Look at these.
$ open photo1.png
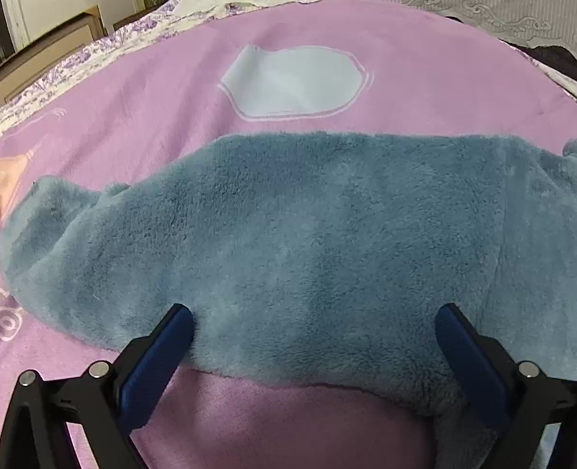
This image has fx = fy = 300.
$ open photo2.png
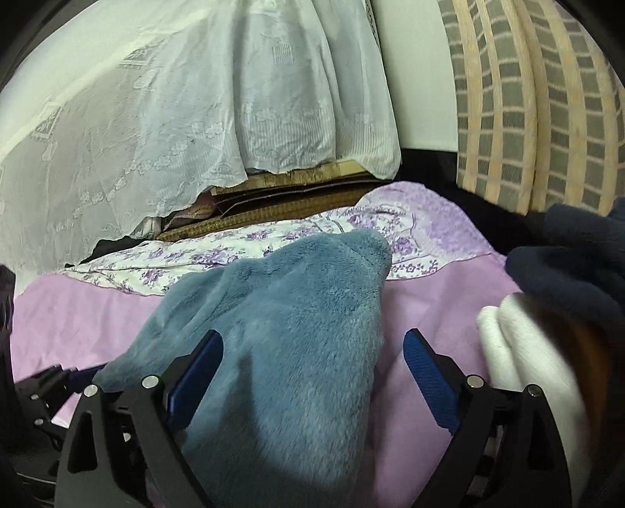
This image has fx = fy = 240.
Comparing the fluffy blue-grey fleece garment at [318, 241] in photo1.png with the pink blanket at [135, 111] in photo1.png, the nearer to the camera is the fluffy blue-grey fleece garment.
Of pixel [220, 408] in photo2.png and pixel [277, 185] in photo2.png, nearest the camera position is pixel [220, 408] in photo2.png.
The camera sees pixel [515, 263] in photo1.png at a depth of 4 in.
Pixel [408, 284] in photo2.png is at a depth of 11 in.
